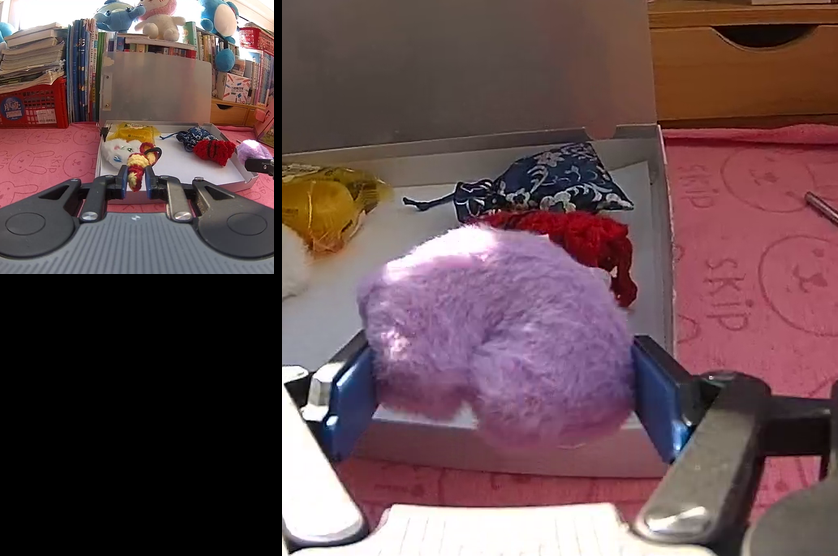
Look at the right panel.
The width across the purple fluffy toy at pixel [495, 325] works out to 58 mm.
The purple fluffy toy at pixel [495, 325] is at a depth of 128 mm.
